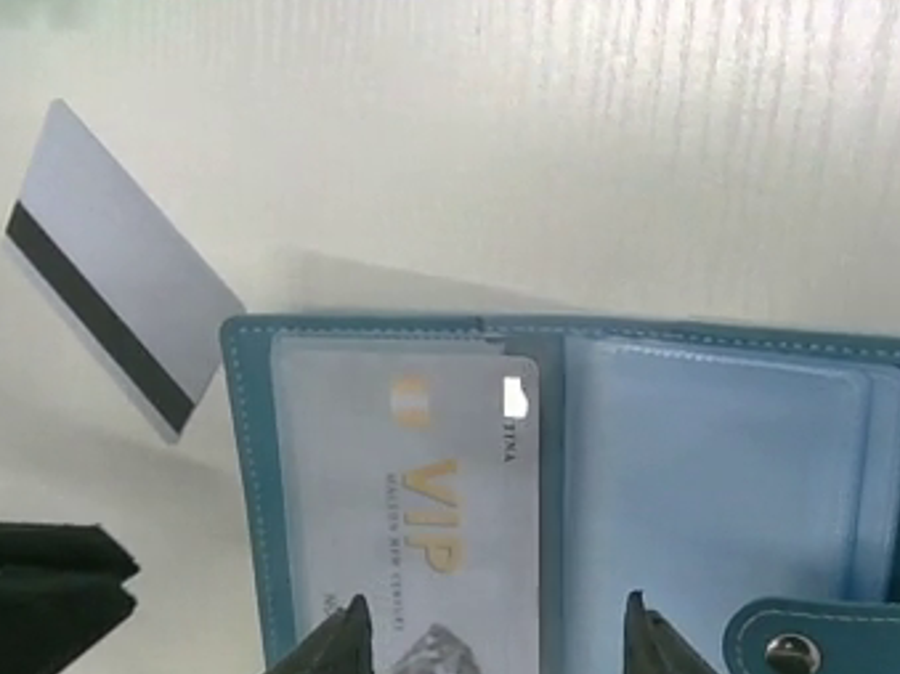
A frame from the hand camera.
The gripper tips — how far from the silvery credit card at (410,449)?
81 millimetres.
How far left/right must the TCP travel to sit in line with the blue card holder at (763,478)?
Right by 50 millimetres.
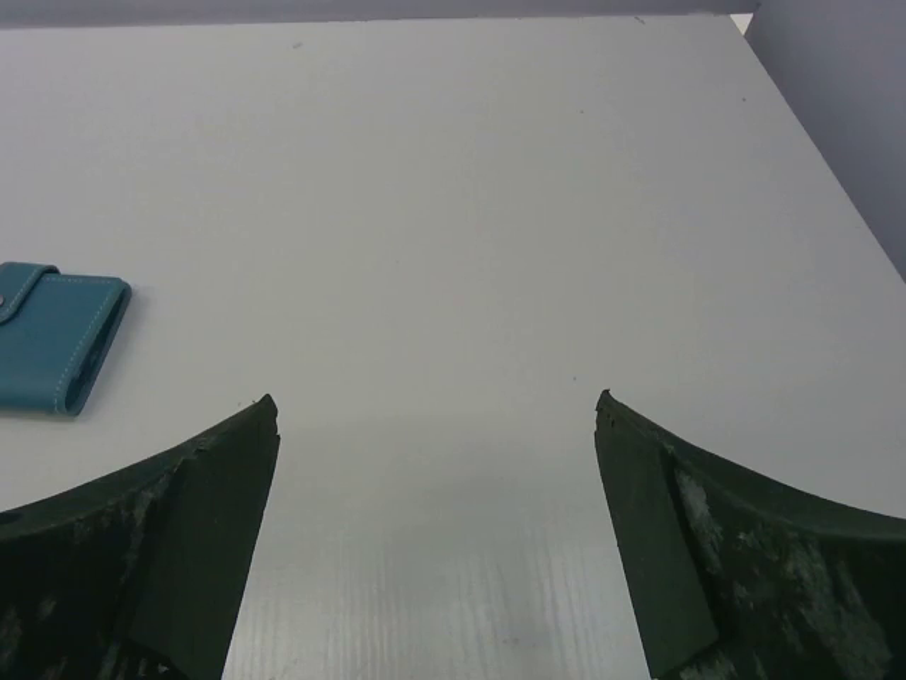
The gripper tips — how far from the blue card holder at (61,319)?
219 millimetres.
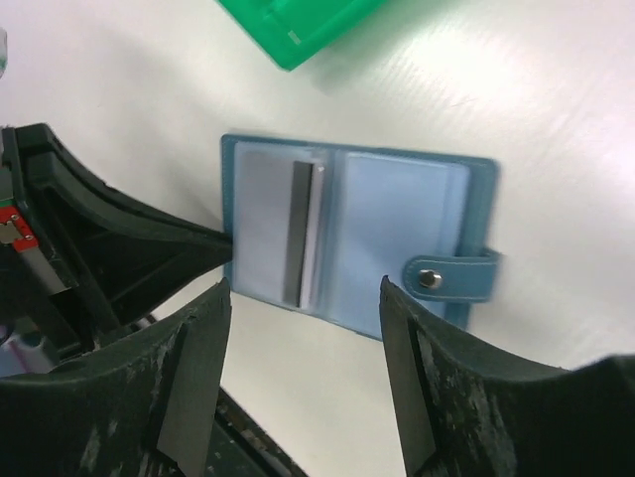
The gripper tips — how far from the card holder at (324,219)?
83 millimetres.
